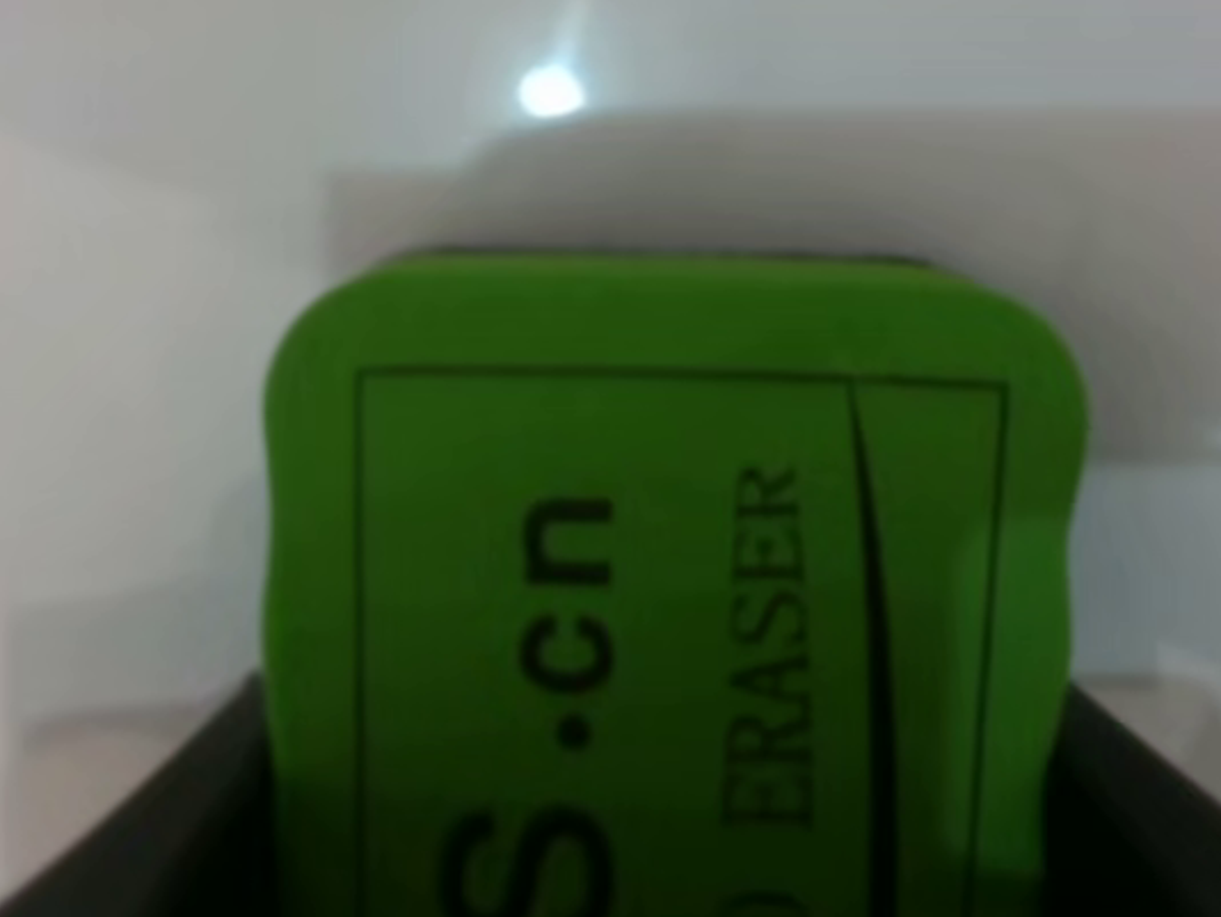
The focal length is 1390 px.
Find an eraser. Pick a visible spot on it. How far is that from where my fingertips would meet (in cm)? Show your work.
Where the fingertips would meet: pixel (642, 742), depth ≈ 12.0 cm
Eraser: pixel (666, 600), depth ≈ 9.6 cm
Forward = object depth - fingertip depth = 9.6 - 12.0 = -2.4 cm
Right of the fingertips ≈ 0.1 cm
Down from the fingertips ≈ -1.6 cm
Straight-line distance = √(forward² + right² + down²) = √((-2.4)² + 0.1² + (-1.6)²) = 2.9 cm
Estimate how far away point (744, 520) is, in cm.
9.6
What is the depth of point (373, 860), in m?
0.10
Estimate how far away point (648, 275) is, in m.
0.10
